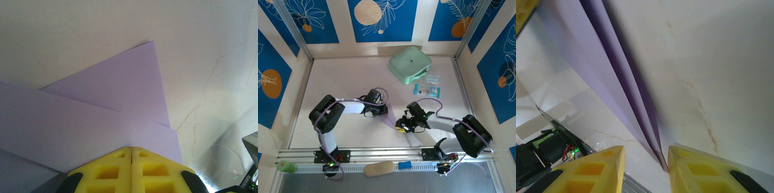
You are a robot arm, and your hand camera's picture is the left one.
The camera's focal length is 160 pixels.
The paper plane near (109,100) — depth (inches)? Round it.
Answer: 3 inches
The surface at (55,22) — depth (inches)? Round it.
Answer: 2 inches
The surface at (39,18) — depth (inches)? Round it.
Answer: 2 inches
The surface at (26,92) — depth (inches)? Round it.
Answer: 2 inches
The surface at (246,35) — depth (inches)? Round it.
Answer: 7 inches
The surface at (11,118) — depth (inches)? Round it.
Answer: 2 inches
